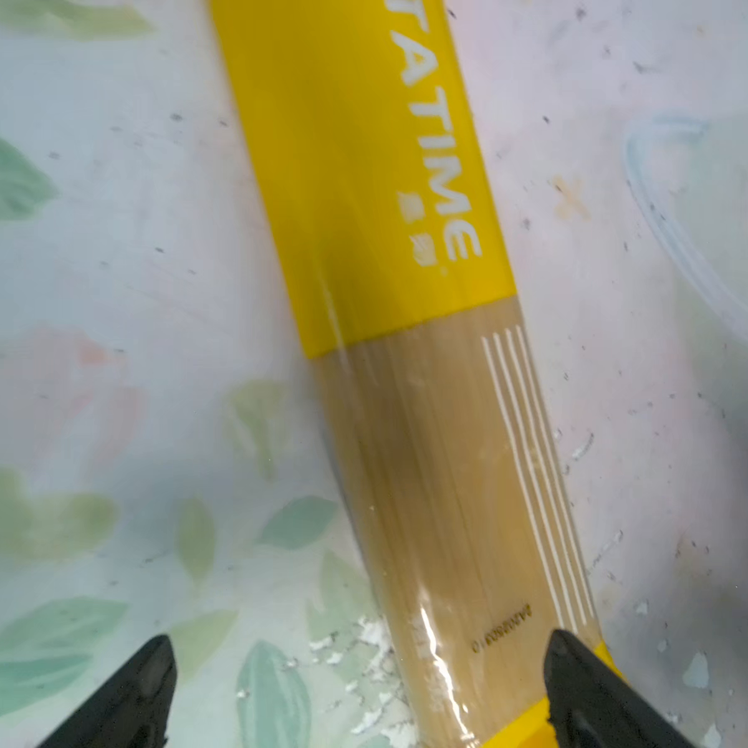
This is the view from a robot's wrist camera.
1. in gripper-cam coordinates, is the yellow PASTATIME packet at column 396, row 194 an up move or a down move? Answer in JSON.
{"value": "up"}
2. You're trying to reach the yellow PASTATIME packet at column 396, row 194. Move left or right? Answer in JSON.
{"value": "right"}
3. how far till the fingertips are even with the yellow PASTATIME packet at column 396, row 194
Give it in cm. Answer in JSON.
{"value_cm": 8.1}
